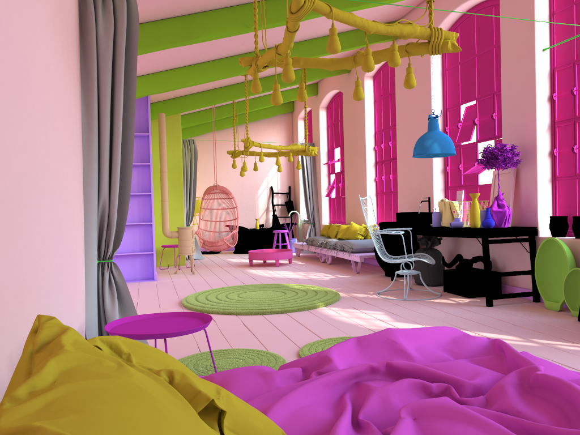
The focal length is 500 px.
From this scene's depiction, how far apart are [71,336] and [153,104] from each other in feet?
28.1

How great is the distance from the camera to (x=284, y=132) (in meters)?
14.2

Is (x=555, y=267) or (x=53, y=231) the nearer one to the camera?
(x=53, y=231)

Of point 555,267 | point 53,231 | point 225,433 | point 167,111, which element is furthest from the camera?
point 167,111

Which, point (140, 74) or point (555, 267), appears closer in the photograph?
point (555, 267)

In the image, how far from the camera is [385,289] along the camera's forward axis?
6181 millimetres

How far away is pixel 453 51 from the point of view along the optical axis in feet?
13.0

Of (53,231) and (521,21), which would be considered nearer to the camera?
(53,231)

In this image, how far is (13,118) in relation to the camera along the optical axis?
1609 mm

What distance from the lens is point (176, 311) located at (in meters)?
5.51

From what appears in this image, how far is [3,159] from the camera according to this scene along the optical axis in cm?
148

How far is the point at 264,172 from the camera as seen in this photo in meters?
14.0

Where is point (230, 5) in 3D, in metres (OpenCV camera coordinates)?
(-0.64, -2.35, 5.42)

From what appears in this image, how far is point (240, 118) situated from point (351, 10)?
26.3 ft

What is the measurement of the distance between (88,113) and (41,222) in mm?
1675

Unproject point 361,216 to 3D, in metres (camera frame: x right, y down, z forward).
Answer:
(1.41, -0.13, 9.91)

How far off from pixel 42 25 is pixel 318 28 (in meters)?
5.71

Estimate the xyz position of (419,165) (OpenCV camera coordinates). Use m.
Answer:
(2.01, -0.89, 7.75)

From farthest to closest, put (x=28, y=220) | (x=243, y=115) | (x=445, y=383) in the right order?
(x=243, y=115) → (x=445, y=383) → (x=28, y=220)

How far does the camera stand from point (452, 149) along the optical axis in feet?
19.9

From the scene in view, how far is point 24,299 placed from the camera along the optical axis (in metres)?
1.66

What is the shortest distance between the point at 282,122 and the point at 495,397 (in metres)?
12.9

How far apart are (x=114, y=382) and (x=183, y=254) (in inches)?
315
